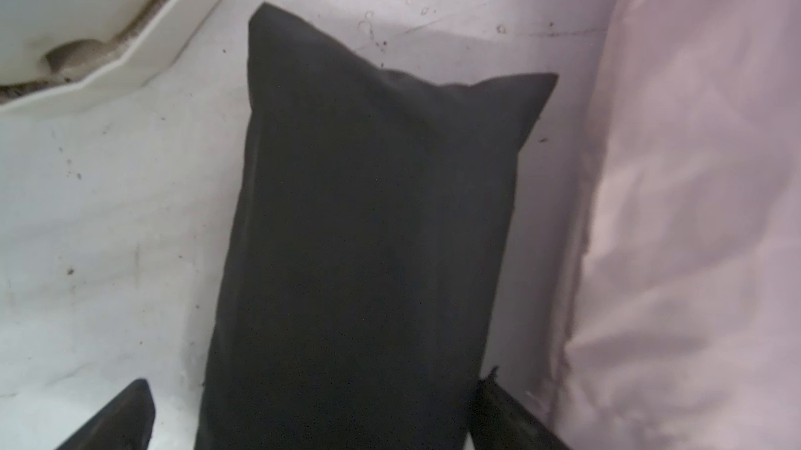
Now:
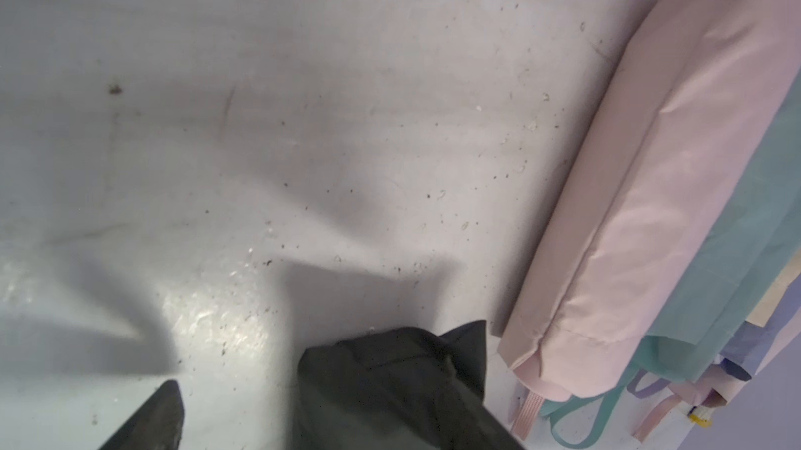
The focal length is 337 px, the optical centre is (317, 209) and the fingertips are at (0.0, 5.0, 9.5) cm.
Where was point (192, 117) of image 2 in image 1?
[116, 273]
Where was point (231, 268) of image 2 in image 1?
[170, 392]
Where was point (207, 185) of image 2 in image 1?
[135, 321]
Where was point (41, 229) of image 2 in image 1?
[44, 374]
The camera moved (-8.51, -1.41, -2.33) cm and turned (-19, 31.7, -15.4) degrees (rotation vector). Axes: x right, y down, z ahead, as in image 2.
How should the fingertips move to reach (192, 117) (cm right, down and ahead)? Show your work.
Same point in image 1: (116, 273)
Lens distortion: small
Corrected for the turn = (116, 273) rotated by (19, -31.7, 15.4) degrees = (-349, 14)
Shift in x = -349 - 192 = -541 px
Pixels from centre = -349 - 317 = -666 px
Depth = (focal length * move right - pixels from centre * move ahead) / shift = (337 * (-8.51) - (-666) * (-2.33)) / (-541) = (-2867.87 - 1551.78) / (-541) = -4419.65 / (-541) = 8.2 cm
Right of the camera = (x - centre x) * depth / focal length = (192 - 317) * 8.2 / 337 = -3.0 cm
Down from the camera = (y - centre y) * depth / focal length = (117 - 209) * 8.2 / 337 = -2.2 cm
Offset = (right, down, depth) - fingertips = (-3.0, -2.2, 8.2) - (0.0, 5.0, 9.5) = (-3.0, -7.2, -1.3) cm
Is that point where the fingertips would close? no
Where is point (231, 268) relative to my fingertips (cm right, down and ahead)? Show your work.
Same point in image 1: (170, 392)
Lens distortion: small
Corrected for the turn = (170, 392) rotated by (19, -31.7, 15.4) degrees = (-177, 233)
Shift in x = -177 - 231 = -408 px
Pixels from centre = -177 - 317 = -494 px
Depth = (focal length * move right - pixels from centre * move ahead) / shift = (337 * (-8.51) - (-494) * (-2.33)) / (-408) = (-2867.87 - 1151.02) / (-408) = -4018.89 / (-408) = 9.9 cm
Right of the camera = (x - centre x) * depth / focal length = (231 - 317) * 9.9 / 337 = -2.5 cm
Down from the camera = (y - centre y) * depth / focal length = (268 - 209) * 9.9 / 337 = 1.7 cm
Offset = (right, down, depth) - fingertips = (-2.5, 1.7, 9.9) - (0.0, 5.0, 9.5) = (-2.5, -3.3, 0.4) cm
Is that point where the fingertips would close? no
